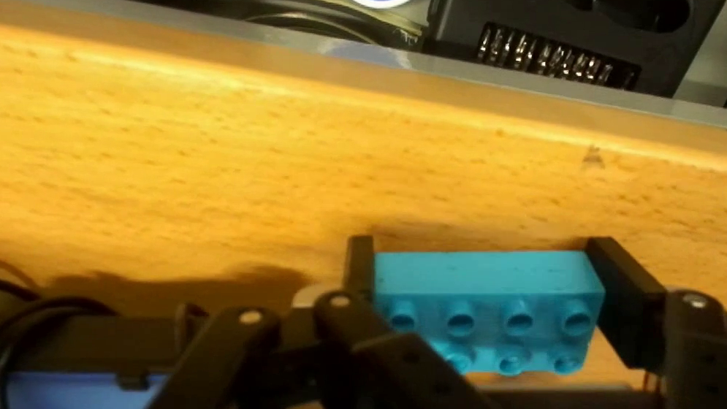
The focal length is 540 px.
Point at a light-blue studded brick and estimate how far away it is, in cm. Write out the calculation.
Position in the image: (501, 273)
Edge pixels: (488, 252), (489, 371)
Apparent size = √((489 − 488)² + (371 − 252)²) = 119 px
Real size ≈ 3.6 cm
Distance = focal length × real size / apparent size = 540 × 3.6 / 119 = 16.3 cm
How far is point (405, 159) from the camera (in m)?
0.16
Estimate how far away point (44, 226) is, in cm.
17.5
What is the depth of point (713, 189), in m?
0.16
